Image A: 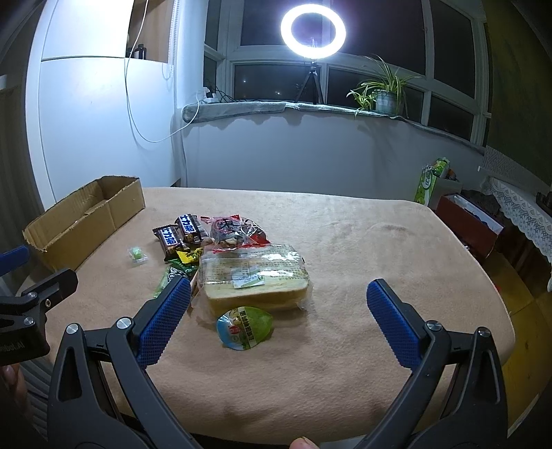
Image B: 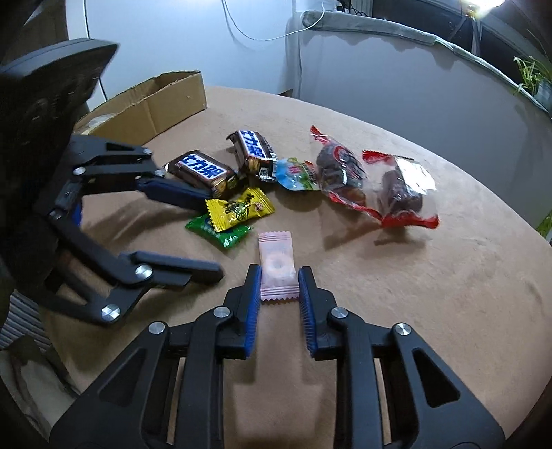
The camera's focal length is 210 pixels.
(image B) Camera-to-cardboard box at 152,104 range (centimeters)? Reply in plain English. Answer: Somewhere near 20.9 cm.
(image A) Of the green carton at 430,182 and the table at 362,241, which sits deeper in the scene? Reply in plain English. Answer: the green carton
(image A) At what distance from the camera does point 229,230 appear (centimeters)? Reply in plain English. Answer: Point 229,230 sits about 23.5 cm away.
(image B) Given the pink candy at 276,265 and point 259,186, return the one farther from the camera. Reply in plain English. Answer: Point 259,186 is further away.
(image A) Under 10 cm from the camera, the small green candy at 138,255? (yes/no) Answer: no
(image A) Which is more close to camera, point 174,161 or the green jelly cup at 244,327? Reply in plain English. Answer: Should be the green jelly cup at 244,327.
